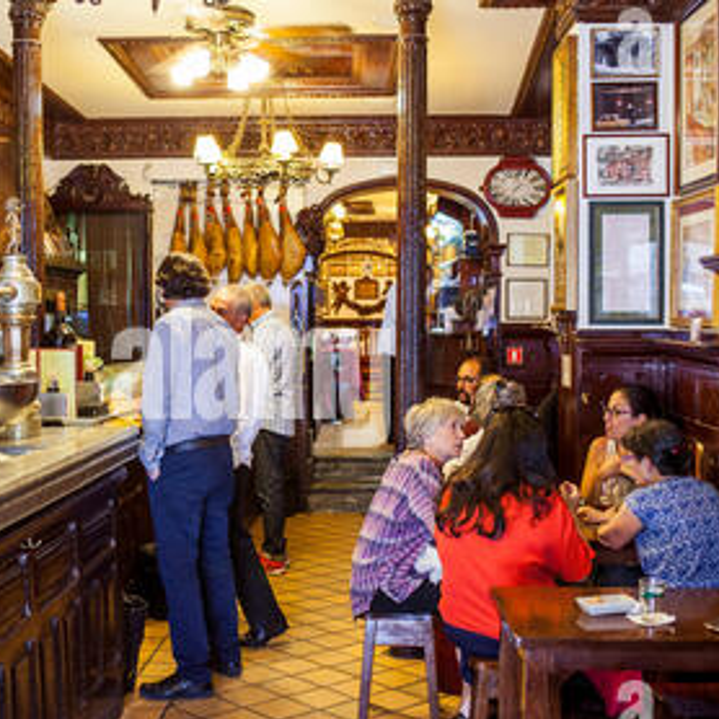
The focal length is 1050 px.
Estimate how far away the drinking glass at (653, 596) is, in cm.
281.2
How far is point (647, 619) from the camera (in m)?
2.699
